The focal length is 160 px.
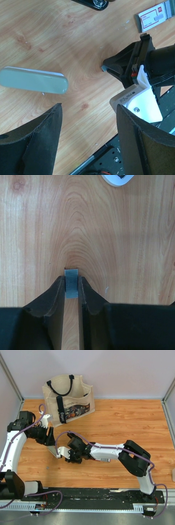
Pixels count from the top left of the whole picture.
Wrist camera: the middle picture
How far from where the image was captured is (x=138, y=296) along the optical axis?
0.557ft

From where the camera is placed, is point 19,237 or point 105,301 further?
point 19,237

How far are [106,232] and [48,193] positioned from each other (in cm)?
6.2

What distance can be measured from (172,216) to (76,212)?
0.09 metres

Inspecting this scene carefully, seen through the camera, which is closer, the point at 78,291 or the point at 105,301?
the point at 105,301

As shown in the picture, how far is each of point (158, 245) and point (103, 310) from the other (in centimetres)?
14.1

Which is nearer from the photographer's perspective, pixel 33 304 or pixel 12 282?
pixel 33 304

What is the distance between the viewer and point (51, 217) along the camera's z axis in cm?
13.6

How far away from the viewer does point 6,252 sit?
13.5 centimetres

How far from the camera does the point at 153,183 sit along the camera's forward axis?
14.6cm

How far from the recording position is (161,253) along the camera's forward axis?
0.16m

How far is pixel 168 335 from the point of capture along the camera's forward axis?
3.2 cm

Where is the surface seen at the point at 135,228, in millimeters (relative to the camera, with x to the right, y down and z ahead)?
(44, -32, 152)

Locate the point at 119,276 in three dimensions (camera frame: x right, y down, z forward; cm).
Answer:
(3.1, 1.4, 16.1)

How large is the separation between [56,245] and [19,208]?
0.04 m

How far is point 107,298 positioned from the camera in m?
0.16

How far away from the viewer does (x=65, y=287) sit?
0.15m
